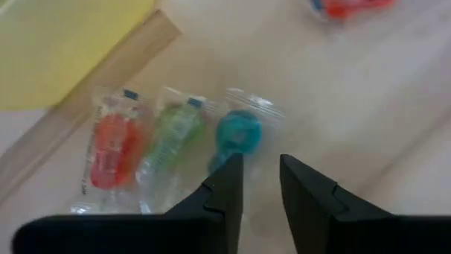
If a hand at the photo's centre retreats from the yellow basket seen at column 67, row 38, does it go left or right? right
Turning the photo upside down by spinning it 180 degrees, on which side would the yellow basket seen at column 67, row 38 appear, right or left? right
